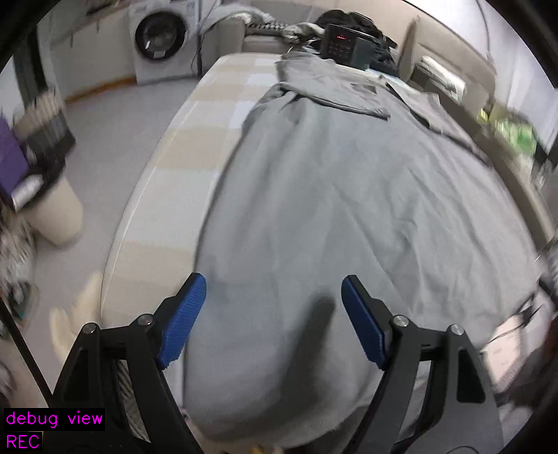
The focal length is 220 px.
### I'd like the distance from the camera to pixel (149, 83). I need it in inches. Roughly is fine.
53 inches.

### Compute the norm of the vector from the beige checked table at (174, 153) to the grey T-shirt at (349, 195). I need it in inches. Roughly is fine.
7 inches.

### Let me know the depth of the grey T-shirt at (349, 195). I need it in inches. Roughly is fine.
7 inches.

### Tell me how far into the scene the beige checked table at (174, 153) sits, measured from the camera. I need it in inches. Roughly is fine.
8 inches.

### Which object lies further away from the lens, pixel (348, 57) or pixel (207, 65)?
Pixel (207, 65).

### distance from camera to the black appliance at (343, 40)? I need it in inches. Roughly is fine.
27 inches.

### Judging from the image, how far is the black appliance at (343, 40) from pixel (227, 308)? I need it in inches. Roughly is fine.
44 inches.

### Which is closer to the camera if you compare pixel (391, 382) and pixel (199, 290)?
Pixel (391, 382).

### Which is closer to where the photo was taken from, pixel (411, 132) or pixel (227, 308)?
Pixel (227, 308).

